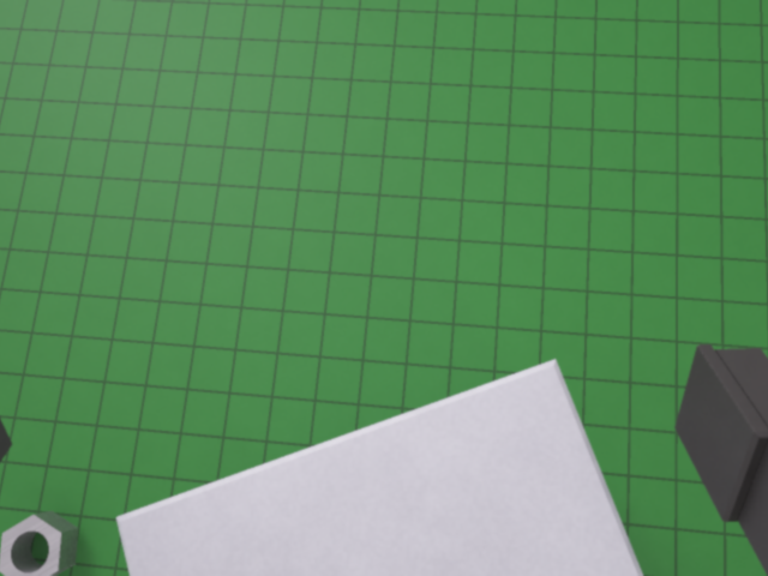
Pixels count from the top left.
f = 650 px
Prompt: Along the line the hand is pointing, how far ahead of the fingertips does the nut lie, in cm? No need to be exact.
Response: 4 cm.

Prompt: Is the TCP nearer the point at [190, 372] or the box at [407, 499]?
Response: The box.

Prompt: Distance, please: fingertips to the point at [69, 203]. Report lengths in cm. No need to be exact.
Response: 14 cm.

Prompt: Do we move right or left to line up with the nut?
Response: Left.

